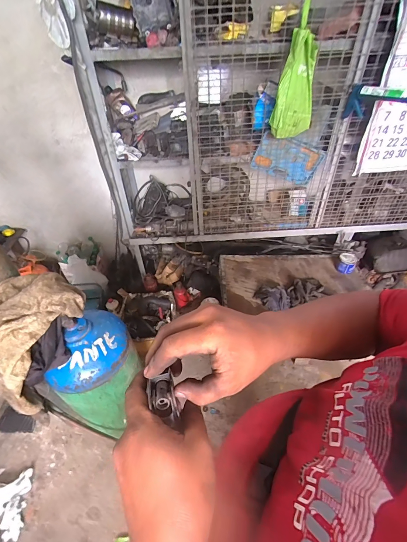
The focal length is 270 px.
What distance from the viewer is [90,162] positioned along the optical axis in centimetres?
179.9

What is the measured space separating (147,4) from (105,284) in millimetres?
1570

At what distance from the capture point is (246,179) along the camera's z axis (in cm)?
167.7

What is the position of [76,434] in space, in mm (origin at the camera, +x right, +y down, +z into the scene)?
(-670, 861, 1443)

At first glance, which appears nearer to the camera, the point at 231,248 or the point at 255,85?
the point at 255,85

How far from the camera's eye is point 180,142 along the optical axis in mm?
1485

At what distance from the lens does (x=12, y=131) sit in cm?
165.5

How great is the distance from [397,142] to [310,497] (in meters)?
1.944

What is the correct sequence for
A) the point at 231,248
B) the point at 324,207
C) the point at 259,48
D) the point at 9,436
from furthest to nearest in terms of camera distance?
the point at 231,248
the point at 324,207
the point at 9,436
the point at 259,48

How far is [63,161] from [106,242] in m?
0.664

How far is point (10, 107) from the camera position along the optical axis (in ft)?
5.130

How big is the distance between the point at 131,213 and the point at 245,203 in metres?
0.740

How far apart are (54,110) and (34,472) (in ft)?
6.416

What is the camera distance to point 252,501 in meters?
0.295

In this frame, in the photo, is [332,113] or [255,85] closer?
[255,85]

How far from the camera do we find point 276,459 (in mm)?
317

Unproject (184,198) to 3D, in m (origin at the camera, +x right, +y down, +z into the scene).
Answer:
(-0.139, -0.543, 2.040)

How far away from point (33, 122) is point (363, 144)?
76.32 inches

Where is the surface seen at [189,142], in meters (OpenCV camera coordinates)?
(-0.074, -0.685, 1.458)

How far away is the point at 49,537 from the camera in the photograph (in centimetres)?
115.6

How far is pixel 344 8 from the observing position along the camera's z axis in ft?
5.218

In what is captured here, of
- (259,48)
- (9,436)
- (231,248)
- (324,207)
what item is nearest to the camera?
(259,48)

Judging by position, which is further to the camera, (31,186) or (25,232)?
(25,232)
